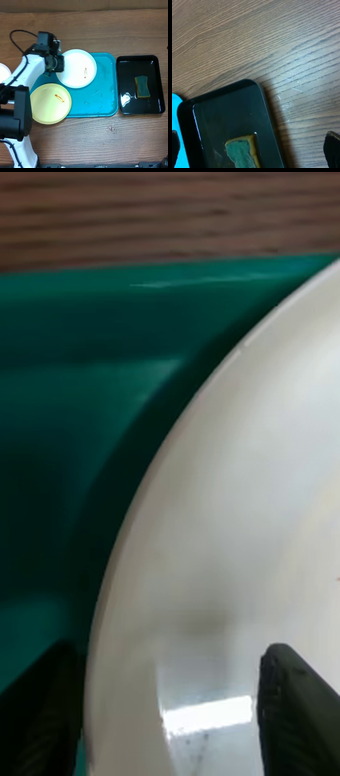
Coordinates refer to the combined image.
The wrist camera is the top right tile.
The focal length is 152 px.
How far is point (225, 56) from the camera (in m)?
0.306
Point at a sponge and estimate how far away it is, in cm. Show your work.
Position in the image: (242, 151)
Endpoints: (228, 156), (256, 151)
Size in pixels = √((256 − 228)² + (156 − 151)²) = 28 px
Real size ≈ 5.0 cm
Distance = focal length × real size ÷ size in pixels = 152 × 5.0 ÷ 28 = 27.1 cm
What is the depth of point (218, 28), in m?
0.313
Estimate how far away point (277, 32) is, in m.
0.264
